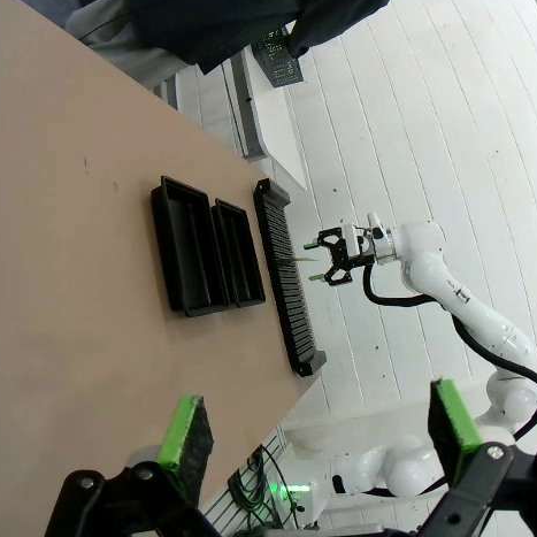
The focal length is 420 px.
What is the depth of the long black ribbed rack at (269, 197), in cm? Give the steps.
Actual span ≈ 47.0 cm
Edges: (265, 179), (311, 374)
Apparent span = sqrt((311 - 265)^2 + (374 - 179)^2) = 200 px
Depth = focal length * actual span / apparent span = 420 * 47.0 / 200 = 98.7 cm
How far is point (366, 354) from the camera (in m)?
2.081
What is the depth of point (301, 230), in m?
2.219
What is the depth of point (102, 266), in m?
0.392
